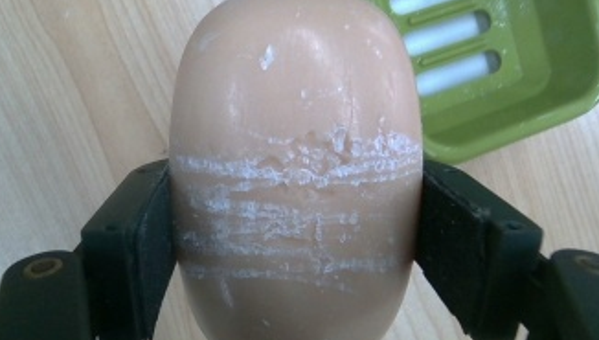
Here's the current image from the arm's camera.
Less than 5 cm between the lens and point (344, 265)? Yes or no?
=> no
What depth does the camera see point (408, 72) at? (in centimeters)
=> Somewhere near 8 cm.
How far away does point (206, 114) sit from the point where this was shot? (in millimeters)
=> Somewhere near 74 mm.
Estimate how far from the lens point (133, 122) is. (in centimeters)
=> Depth: 15 cm.
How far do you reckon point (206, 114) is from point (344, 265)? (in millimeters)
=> It's about 39 mm.
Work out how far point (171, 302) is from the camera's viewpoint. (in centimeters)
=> It's roughly 16 cm from the lens.
